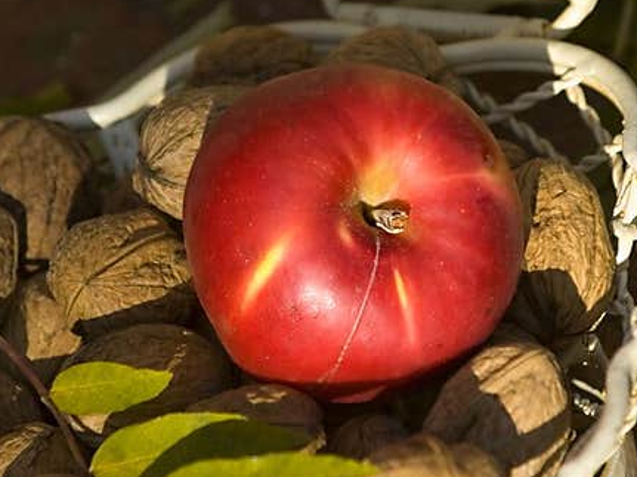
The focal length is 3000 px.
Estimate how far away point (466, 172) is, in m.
0.583
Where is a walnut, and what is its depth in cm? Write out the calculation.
Position in the image: (562, 251)
Edge pixels: (560, 163), (563, 338)
Apparent size = sqrt((563 - 560)^2 + (338 - 163)^2) = 175 px
Real size ≈ 3.6 cm
Distance = focal length * real size / apparent size = 3000 * 3.6 / 175 = 61.7 cm
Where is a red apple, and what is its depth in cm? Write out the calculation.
Position in the image: (352, 231)
Edge pixels: (184, 241), (522, 219)
Apparent size = sqrt((522 - 184)^2 + (241 - 219)^2) = 339 px
Real size ≈ 6.6 cm
Distance = focal length * real size / apparent size = 3000 * 6.6 / 339 = 58.4 cm
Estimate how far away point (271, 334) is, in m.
0.583
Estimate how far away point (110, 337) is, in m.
0.606
